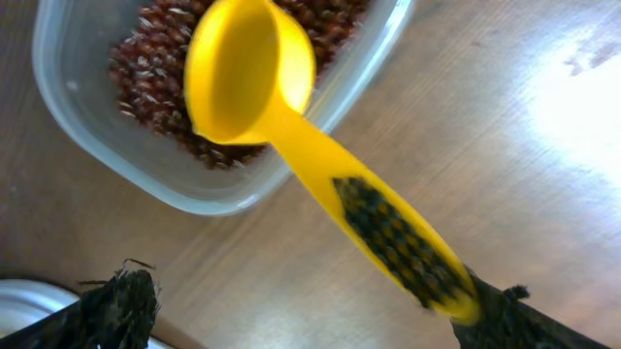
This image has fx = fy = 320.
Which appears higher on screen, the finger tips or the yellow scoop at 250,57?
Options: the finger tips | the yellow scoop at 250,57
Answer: the yellow scoop at 250,57
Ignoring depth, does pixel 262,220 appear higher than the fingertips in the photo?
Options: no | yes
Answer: yes
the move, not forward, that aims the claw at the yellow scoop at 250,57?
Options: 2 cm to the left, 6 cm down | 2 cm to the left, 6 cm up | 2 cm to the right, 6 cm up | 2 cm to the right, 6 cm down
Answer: 2 cm to the left, 6 cm up
